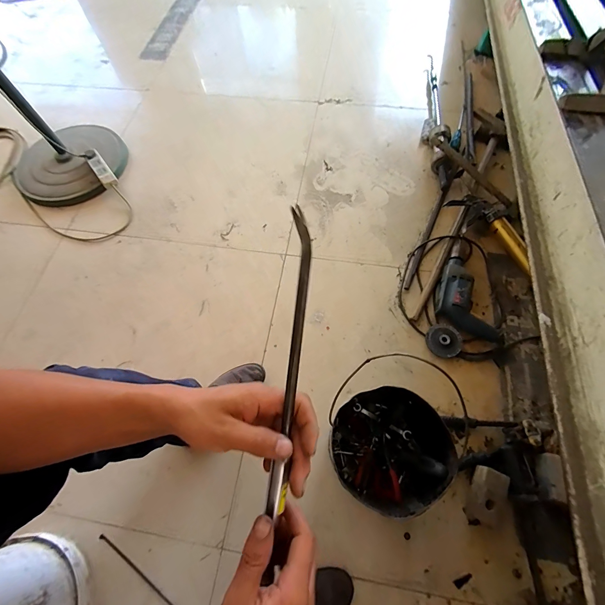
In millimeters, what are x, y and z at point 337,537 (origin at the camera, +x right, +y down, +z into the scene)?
(80, 540, 703)

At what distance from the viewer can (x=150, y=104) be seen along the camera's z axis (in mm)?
1459

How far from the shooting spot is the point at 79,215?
1.149 m

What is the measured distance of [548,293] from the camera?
491 millimetres

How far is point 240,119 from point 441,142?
83.4 centimetres

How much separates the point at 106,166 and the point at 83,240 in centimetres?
31.7

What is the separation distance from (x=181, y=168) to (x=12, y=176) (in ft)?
2.292

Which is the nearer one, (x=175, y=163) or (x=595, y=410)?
(x=595, y=410)

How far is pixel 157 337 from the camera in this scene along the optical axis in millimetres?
962

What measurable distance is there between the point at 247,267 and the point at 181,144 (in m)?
0.684

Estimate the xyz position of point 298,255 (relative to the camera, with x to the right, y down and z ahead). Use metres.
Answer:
(-0.013, -0.159, 1.041)

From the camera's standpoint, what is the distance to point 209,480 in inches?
30.34

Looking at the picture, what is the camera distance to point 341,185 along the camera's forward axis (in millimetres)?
1178

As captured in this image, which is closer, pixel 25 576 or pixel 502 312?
pixel 25 576

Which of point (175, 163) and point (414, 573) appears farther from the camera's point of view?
point (175, 163)

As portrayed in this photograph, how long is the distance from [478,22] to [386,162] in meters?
0.969

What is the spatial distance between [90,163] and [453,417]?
1.512m

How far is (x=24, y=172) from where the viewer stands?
1237mm

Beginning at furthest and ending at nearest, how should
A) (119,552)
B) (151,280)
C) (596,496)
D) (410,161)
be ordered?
(410,161) > (151,280) > (119,552) > (596,496)

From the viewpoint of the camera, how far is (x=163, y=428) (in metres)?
0.295

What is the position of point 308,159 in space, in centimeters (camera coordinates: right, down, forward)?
(2.6, -57.7, 123.2)

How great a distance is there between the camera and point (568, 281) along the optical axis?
476mm

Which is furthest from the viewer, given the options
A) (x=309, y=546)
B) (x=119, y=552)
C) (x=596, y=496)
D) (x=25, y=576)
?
(x=119, y=552)
